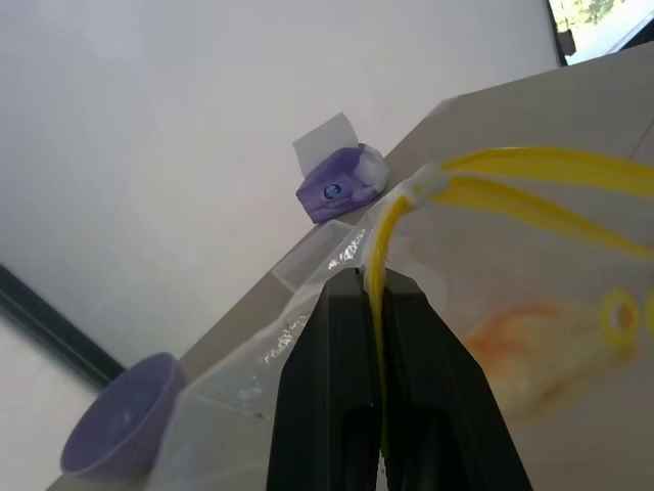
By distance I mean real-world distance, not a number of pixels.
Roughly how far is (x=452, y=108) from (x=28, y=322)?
0.812m

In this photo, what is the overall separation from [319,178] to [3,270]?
0.536 m

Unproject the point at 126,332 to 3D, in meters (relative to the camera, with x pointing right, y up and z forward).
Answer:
(-0.371, -0.154, 0.739)

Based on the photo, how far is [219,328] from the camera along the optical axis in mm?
561

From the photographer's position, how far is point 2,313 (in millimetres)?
638

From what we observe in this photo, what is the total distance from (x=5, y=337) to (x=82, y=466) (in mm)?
399

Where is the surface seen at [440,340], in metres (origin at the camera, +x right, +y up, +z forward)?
(0.019, -0.015, 0.068)

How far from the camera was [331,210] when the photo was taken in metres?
0.615

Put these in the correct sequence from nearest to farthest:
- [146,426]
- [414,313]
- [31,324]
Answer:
[414,313] < [146,426] < [31,324]

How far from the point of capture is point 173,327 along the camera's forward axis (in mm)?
774

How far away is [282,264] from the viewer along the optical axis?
500mm

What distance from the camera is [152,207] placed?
74.7cm

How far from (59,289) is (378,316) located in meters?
0.779

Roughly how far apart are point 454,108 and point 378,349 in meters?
0.737

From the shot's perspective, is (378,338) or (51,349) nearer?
(378,338)

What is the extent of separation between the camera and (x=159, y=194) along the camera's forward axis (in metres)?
0.748

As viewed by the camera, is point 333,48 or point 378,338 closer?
point 378,338

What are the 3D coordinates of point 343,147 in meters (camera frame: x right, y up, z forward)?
(0.024, 0.151, 0.603)

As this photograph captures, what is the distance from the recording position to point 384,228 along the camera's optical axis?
9.0 centimetres

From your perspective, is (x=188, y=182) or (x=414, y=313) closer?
(x=414, y=313)

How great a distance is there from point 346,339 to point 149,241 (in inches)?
30.02

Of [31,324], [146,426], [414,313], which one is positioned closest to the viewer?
[414,313]

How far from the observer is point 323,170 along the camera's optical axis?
61.2cm
